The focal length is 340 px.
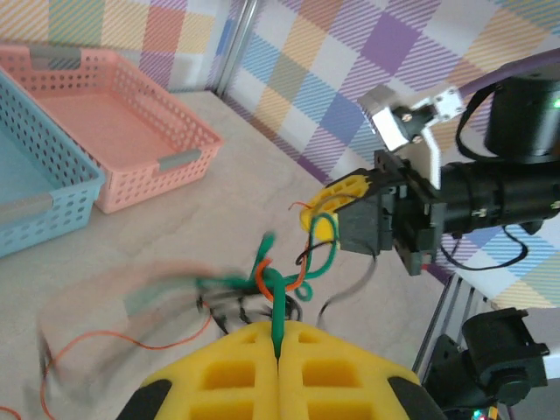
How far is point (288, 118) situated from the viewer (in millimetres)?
856

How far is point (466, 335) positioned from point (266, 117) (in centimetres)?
66.6

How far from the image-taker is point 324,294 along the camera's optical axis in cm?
51.8

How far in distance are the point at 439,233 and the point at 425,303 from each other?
1.388 ft

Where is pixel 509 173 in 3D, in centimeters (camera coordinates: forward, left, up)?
(25.9, -17.9, 2.9)

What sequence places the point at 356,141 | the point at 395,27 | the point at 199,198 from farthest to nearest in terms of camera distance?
1. the point at 356,141
2. the point at 395,27
3. the point at 199,198

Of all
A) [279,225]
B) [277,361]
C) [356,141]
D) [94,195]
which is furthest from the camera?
[356,141]

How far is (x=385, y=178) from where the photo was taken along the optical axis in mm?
271

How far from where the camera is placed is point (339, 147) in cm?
80.1

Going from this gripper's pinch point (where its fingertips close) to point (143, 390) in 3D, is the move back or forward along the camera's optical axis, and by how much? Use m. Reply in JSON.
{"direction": "back", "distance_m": 0.032}

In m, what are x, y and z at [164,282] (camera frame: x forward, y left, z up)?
(0.415, 0.134, -0.086)

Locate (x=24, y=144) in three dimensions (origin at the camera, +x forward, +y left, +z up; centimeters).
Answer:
(45.1, 33.3, 8.8)

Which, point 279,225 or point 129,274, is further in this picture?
point 279,225

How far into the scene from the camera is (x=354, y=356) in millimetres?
71

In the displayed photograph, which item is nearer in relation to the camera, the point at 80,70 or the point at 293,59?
the point at 80,70

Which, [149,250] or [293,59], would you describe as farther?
[293,59]

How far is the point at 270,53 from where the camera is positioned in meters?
0.83

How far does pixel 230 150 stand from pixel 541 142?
1.798ft

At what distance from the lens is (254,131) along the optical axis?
81.2 cm

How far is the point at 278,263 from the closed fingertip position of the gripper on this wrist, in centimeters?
43.2

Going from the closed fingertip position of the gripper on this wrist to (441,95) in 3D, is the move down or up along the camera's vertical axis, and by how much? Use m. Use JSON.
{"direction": "up", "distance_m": 0.110}

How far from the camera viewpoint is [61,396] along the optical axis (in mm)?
292

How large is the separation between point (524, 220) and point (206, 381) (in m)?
0.29

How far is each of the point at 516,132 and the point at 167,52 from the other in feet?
2.29

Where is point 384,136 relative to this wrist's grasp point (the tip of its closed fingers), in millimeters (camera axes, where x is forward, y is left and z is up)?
(148, -76, 87)

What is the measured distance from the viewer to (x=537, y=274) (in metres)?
0.65

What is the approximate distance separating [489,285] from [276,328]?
77.1cm
